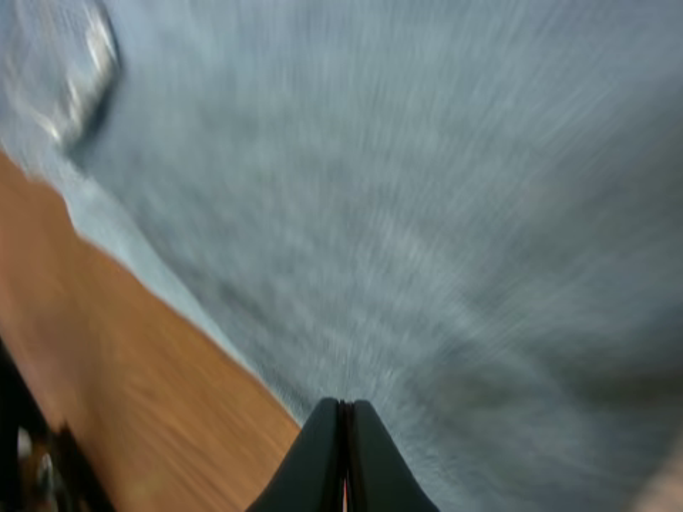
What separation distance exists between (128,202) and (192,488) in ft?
0.69

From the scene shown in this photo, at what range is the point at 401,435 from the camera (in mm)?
185

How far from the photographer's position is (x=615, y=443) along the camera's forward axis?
0.433 ft

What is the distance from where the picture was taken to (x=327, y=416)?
8.2 centimetres

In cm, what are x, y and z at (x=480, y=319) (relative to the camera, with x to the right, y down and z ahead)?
(4.6, 2.1, 15.3)

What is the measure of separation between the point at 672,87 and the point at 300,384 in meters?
0.18

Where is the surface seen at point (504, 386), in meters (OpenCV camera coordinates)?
(0.054, 0.043, 0.152)

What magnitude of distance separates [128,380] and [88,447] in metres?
0.19

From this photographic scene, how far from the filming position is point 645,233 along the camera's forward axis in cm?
11.6

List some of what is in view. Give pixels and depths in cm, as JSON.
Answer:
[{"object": "blurred denim", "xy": [463, 185], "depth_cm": 14.9}]

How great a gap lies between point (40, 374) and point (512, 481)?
0.66 m

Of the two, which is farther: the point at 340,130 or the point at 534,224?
the point at 340,130

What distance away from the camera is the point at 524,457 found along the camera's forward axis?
0.15 m

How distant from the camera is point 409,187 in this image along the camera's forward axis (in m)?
0.16

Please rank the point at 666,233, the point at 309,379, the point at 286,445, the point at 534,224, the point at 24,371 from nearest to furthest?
the point at 666,233, the point at 534,224, the point at 309,379, the point at 286,445, the point at 24,371

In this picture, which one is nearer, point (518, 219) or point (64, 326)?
point (518, 219)

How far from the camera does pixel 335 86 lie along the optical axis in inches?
6.98

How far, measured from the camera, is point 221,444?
295mm
